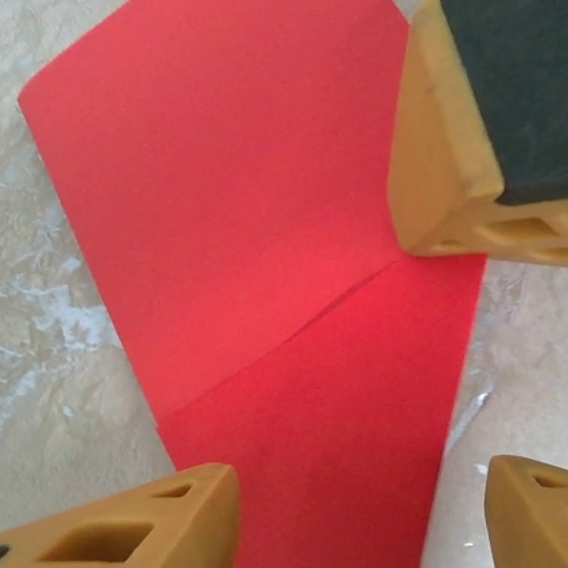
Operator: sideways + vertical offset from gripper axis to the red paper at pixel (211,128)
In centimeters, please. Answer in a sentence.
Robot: The sideways and vertical offset from the gripper's axis to the red paper at pixel (211,128) is 3.7 centimeters left and 5.1 centimeters up.
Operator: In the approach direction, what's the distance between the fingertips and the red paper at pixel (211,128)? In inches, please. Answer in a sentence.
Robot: Ignoring sideways offset, the red paper at pixel (211,128) is ahead of the fingertips along the gripper's axis by 2.6 inches.
